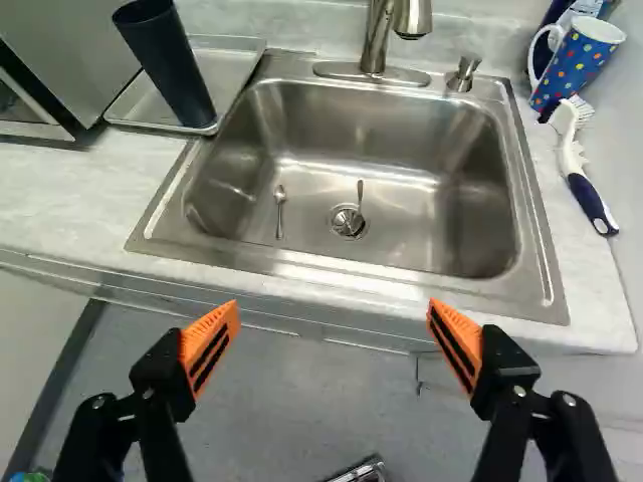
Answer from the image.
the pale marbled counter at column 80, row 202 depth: 39.1 centimetres
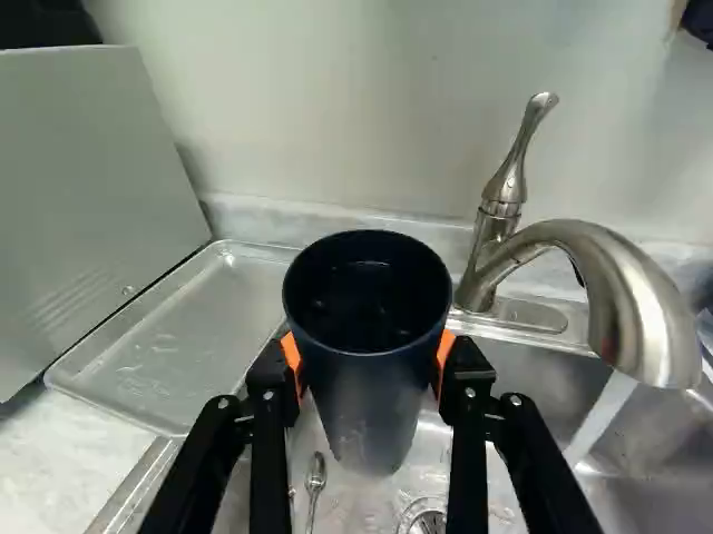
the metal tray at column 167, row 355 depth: 35.2 centimetres
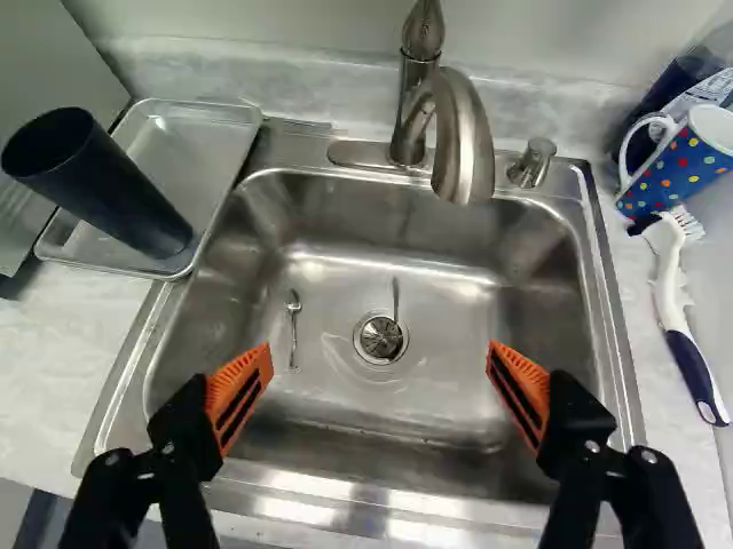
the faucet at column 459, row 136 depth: 20.7 centimetres
